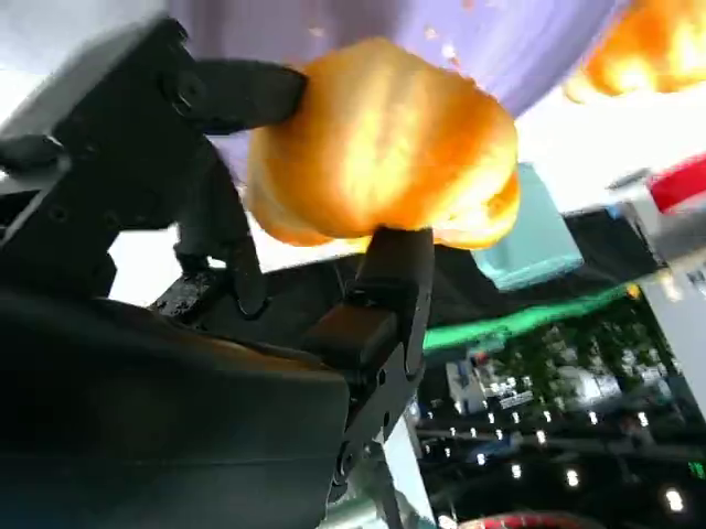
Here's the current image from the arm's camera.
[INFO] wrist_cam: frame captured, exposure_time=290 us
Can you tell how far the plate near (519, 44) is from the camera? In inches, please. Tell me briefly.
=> Somewhere near 8.6 inches.
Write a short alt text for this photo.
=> A black robotic gripper holds a shiny golden-brown bread roll near a purple plate, with a large lit hall in the background.
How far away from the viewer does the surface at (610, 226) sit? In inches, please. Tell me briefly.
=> Around 32.0 inches.
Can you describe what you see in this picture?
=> A black gripper is holding what looks like a glossy bread roll beside a purple plate with crumbs on it, while another similar item sits nearby and a tilted view of a large space with many lights and some greenery fills the background.
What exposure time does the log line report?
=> 290 us
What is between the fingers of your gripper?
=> A golden-brown item that looks like a bread roll is between the gripper's fingers.
